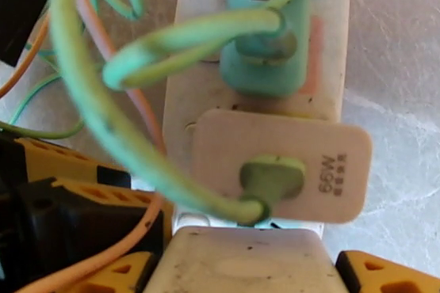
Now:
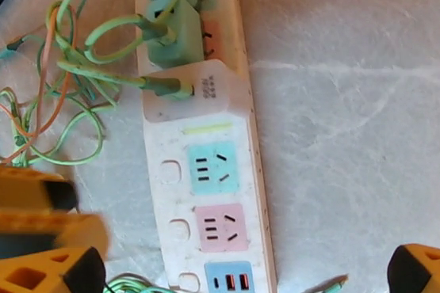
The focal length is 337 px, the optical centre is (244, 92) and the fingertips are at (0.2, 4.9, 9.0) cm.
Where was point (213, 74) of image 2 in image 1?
[347, 153]
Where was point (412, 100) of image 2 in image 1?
out of view
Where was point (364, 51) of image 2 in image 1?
out of view
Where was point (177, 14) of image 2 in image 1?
[299, 9]
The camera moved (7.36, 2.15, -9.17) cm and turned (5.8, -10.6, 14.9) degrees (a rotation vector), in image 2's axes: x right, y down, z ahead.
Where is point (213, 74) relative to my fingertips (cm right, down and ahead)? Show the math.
Same point in image 1: (347, 153)
Lens distortion: small
Without the rotation = (347, 153) rotated by (-5.8, 10.6, -14.9) degrees = (441, 155)
Shift in x = 441 - 213 = 228 px
Pixels from centre = 441 - 244 = 197 px
Depth = (focal length * move right - pixels from centre * move ahead) / shift = (337 * 7.36 - 197 * (-9.17)) / 228 = (2480.32 - (-1806.49)) / 228 = 4286.81 / 228 = 18.8 cm
Right of the camera = (x - centre x) * depth / focal length = (213 - 244) * 18.8 / 337 = -1.7 cm
Down from the camera = (y - centre y) * depth / focal length = (74 - 92) * 18.8 / 337 = -1.0 cm
Offset = (right, down, depth) - fingertips = (-1.7, -1.0, 18.8) - (0.2, 4.9, 9.0) = (-1.9, -5.9, 9.8) cm
Would the fingertips close on that exact spot? no
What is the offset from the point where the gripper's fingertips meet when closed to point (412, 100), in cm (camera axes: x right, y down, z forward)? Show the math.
Same point in image 1: out of view, so can't triangulate
Depth ~ 23.4 cm
Right of the camera ~ 12.9 cm
Down from the camera ~ 0.7 cm
Offset = (right, down, depth) - fingertips = (12.9, 0.7, 23.4) - (0.2, 4.9, 9.0) = (12.7, -4.2, 14.4) cm
Would the fingertips close on that exact spot? no
